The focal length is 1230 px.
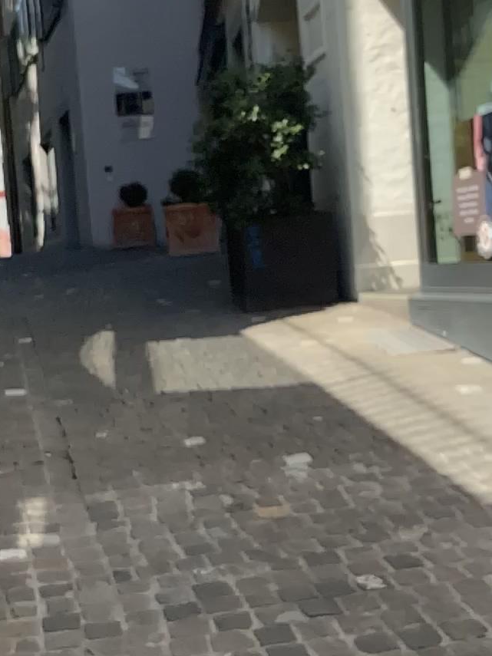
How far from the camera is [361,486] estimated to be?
418cm

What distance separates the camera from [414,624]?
10.3 ft

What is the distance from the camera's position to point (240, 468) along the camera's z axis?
4.46m

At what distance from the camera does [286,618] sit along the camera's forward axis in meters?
3.21

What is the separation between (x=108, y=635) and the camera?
316cm
